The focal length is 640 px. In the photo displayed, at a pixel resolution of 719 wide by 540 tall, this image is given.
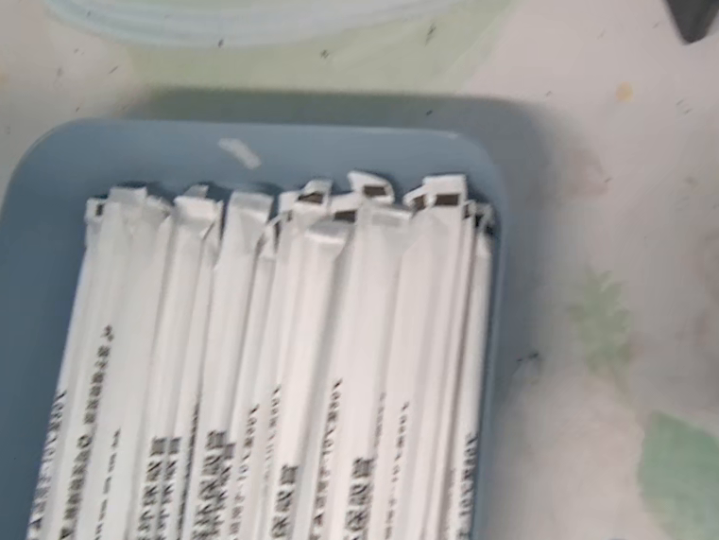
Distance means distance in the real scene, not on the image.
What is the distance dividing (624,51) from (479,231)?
3.61 inches

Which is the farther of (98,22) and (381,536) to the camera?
(98,22)

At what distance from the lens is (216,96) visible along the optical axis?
0.300 metres

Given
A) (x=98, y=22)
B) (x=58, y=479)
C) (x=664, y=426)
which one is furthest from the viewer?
(x=98, y=22)

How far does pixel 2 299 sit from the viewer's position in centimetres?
26.8

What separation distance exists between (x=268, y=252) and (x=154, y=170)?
2.29 inches

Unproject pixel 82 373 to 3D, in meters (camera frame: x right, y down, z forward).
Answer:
(-0.101, 0.035, 0.276)

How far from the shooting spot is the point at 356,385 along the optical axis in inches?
9.39

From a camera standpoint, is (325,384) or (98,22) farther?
(98,22)

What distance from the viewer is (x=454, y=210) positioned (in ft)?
0.767

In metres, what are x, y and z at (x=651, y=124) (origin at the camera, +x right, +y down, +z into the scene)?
(0.113, -0.052, 0.226)

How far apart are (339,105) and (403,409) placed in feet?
0.403

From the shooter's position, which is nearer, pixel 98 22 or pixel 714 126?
pixel 714 126

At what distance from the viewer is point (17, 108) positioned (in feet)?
1.108

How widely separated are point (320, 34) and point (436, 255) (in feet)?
0.381

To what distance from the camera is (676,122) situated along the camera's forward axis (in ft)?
0.729

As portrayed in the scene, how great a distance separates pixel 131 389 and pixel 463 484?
13.0 centimetres

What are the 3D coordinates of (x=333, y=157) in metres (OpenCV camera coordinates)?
(-0.008, -0.040, 0.245)

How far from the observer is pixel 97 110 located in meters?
0.321

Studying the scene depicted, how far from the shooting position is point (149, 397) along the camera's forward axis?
10.43 inches

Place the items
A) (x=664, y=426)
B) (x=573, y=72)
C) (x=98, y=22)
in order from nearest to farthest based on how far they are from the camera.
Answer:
1. (x=664, y=426)
2. (x=573, y=72)
3. (x=98, y=22)

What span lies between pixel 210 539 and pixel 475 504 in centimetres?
9.3

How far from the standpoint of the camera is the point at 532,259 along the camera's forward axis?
9.20 inches
